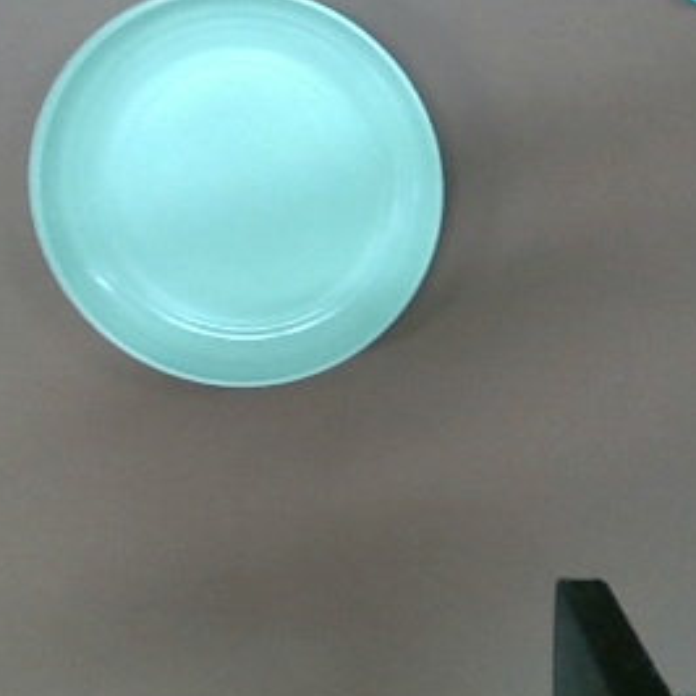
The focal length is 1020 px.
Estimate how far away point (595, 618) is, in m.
0.134
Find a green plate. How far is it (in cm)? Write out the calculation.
Location: (236, 166)
Edges: (90, 39), (383, 332)
Size in pixels = √((383 − 90)² + (332 − 39)²) = 414 px
True size ≈ 19.9 cm
Depth = focal length × true size ÷ size in pixels = 1020 × 19.9 ÷ 414 = 49.0 cm
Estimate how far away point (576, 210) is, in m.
0.510
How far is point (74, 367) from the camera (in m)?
0.535
